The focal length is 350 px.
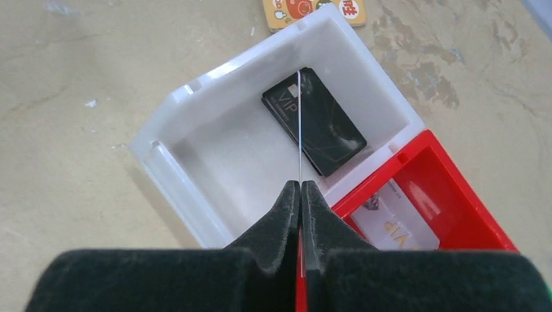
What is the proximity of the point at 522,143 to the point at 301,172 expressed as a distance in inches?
10.29

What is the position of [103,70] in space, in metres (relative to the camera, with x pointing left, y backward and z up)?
(0.140, -0.299, 0.070)

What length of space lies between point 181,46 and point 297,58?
104 mm

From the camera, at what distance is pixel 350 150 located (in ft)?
1.030

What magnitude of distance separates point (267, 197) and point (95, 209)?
13.1 cm

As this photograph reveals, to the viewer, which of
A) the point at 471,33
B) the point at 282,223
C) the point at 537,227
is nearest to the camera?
the point at 282,223

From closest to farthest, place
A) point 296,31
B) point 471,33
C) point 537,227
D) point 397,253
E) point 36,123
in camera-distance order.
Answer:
1. point 397,253
2. point 296,31
3. point 36,123
4. point 537,227
5. point 471,33

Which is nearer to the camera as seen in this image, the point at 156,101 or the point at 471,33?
the point at 156,101

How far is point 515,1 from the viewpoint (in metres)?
0.410

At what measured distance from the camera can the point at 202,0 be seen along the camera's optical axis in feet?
1.077

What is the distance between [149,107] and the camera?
0.299 m

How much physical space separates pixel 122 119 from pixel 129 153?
0.097 feet

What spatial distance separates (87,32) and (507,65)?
434mm

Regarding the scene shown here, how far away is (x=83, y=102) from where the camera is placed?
0.290m

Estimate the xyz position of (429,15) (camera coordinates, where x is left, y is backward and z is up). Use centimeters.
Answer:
(-17.2, -37.9, 15.8)

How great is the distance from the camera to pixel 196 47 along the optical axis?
318mm

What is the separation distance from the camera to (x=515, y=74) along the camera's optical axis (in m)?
0.387

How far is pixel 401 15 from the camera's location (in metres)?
0.371

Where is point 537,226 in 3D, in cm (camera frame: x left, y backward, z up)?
(-27.7, -35.0, -7.5)

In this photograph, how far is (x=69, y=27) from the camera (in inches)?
11.83

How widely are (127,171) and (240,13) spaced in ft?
0.571

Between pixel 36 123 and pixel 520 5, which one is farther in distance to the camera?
pixel 520 5

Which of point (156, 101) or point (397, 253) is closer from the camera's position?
point (397, 253)
